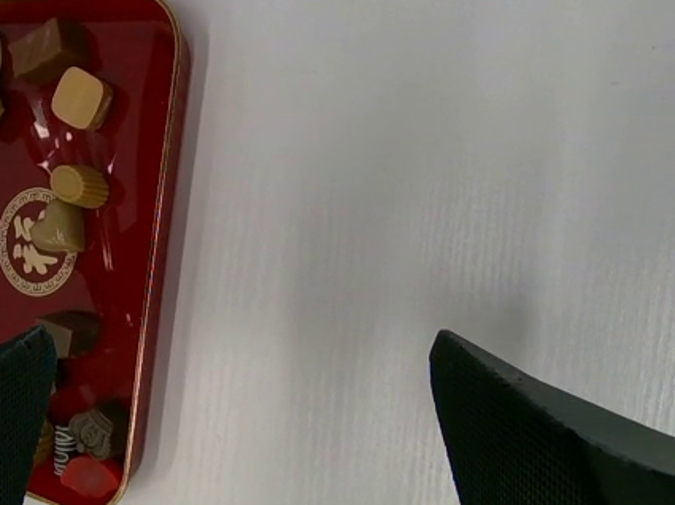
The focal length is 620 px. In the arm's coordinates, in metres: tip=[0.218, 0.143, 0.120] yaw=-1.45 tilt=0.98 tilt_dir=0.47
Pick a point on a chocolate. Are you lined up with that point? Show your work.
Chocolate: at (53, 46)
Spot straight below the gripper: (368, 320)
Offset right in the picture ≈ -0.142 m
Offset up in the picture ≈ 0.123 m
Picture right, in the arm's axes = (cos(yaw), sin(yaw)) = (cos(-1.45), sin(-1.45)) = (0.121, -0.993)
Picture up, in the arm's axes = (-sin(yaw), cos(yaw)) = (0.993, 0.121)
Move = offset right · picture right + offset up · picture up = -0.142 · (0.121, -0.993) + 0.123 · (0.993, 0.121) = (0.105, 0.156) m
Goal = tip + move = (0.218, 0.143) + (0.105, 0.156) = (0.323, 0.299) m
Distance to move = √(0.105² + 0.156²) = 0.188 m
Lined up (within 0.02 m)? 0.188 ≥ 0.02, so no
